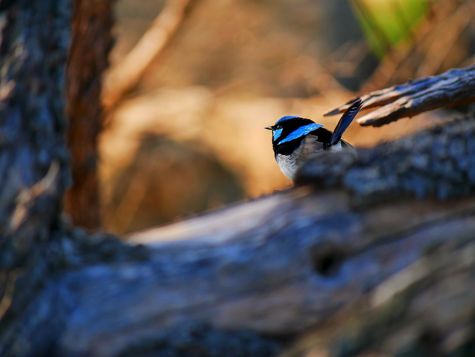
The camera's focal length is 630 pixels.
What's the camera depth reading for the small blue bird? around 55.9 cm
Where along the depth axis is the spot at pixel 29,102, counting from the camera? around 53.3 cm
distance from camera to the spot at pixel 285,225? around 49.4 cm
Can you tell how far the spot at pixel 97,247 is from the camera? around 54.4 cm
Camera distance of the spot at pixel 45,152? around 53.9 cm
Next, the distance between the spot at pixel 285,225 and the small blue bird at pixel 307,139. around 9.9 cm
